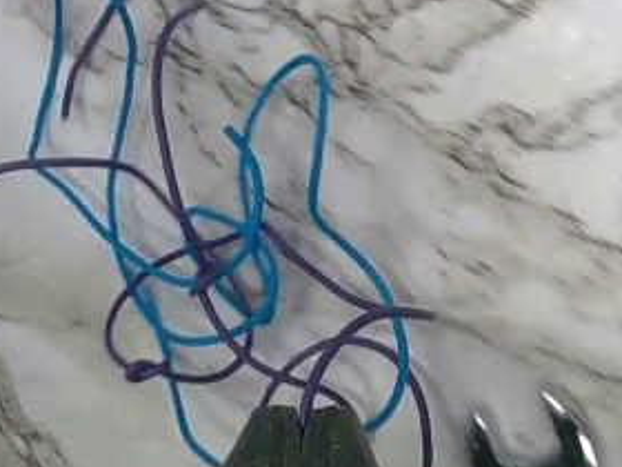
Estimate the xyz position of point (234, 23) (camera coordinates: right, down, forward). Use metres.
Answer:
(-0.017, -0.046, 0.199)

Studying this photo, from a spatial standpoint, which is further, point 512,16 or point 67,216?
point 67,216

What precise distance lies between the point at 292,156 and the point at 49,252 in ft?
0.238

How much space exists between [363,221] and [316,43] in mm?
39

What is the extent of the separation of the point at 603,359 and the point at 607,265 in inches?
0.70

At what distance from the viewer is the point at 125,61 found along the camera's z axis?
0.213m

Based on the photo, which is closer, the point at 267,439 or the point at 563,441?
the point at 267,439

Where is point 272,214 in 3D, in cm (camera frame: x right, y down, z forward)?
(-0.8, -0.4, 19.5)

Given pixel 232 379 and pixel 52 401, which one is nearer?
pixel 232 379

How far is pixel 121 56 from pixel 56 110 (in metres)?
0.023

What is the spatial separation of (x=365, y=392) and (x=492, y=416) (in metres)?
0.028

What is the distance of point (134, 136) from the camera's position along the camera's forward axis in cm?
21.1

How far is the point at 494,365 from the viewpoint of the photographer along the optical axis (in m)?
0.171

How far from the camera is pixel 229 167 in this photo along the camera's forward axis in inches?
7.85

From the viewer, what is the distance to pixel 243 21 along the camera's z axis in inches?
7.80

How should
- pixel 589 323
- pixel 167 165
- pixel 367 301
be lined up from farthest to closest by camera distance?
pixel 167 165
pixel 367 301
pixel 589 323

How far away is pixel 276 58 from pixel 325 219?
0.120ft

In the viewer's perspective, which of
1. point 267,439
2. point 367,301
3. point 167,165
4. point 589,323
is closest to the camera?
point 267,439

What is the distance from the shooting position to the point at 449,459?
6.88 inches

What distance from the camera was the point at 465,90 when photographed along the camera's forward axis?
17.5 centimetres

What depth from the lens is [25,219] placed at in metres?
0.227

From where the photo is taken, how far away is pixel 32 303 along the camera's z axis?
8.91 inches

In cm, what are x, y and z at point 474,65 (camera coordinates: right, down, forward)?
(3.2, -3.3, 17.4)
